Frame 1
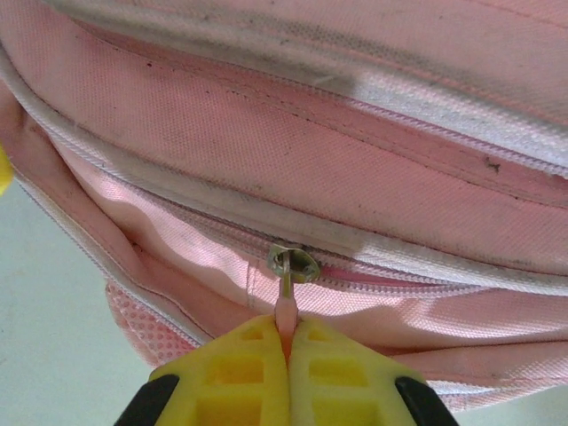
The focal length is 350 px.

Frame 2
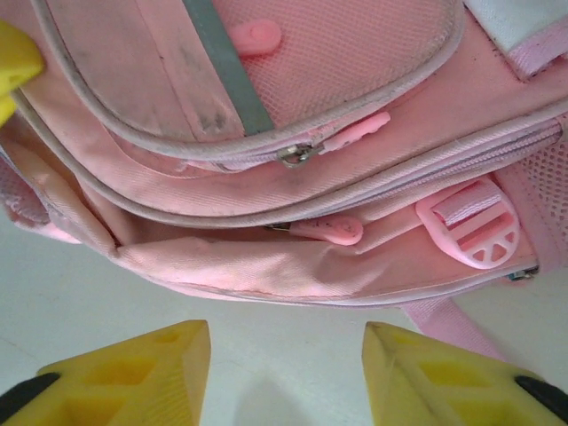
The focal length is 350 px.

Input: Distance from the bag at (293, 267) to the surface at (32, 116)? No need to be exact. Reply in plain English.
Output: The distance from the surface at (32, 116) to the bag at (293, 267) is 12 cm.
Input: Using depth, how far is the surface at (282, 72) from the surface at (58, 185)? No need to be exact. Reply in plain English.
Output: distance from the surface at (282, 72) to the surface at (58, 185) is roughly 10 cm
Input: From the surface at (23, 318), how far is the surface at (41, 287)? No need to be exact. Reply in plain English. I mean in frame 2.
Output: The distance separating the surface at (23, 318) and the surface at (41, 287) is roughly 3 cm.
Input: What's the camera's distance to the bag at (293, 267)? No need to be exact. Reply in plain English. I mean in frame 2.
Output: The bag at (293, 267) is at a depth of 15 cm.
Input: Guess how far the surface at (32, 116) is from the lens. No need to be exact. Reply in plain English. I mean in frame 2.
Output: From the lens, the surface at (32, 116) is about 14 cm away.
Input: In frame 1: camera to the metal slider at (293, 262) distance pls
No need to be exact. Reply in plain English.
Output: The metal slider at (293, 262) lies at roughly 10 cm from the camera.
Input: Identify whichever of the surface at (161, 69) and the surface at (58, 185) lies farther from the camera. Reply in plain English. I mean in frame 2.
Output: Comparing the surface at (161, 69) with the surface at (58, 185), the object at greater depth is the surface at (58, 185).
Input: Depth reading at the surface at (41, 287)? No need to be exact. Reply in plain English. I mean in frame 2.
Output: The surface at (41, 287) lies at roughly 29 cm from the camera.
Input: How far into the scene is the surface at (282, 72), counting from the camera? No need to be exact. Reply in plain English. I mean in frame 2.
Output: Along the camera's viewing axis, the surface at (282, 72) is 13 cm out.
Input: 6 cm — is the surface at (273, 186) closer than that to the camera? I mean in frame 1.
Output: no
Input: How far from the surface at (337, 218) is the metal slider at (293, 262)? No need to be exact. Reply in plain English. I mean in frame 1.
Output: The Euclidean distance from the metal slider at (293, 262) to the surface at (337, 218) measures 2 cm.
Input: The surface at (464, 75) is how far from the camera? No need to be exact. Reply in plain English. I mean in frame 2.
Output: The surface at (464, 75) appears at a camera distance of 13 cm.
